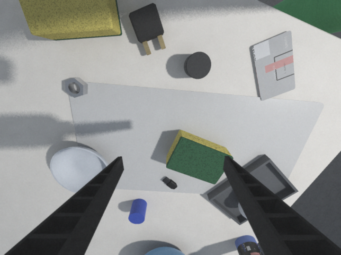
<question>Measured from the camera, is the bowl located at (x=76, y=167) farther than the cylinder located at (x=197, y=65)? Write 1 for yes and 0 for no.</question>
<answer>1</answer>
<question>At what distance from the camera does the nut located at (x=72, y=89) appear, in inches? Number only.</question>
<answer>8.8</answer>
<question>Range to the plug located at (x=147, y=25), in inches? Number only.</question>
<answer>7.3</answer>
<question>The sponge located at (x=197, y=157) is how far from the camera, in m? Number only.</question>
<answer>0.239</answer>
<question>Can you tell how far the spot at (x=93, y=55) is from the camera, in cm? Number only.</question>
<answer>21.4</answer>
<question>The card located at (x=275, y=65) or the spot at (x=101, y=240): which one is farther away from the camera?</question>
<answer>spot at (x=101, y=240)</answer>
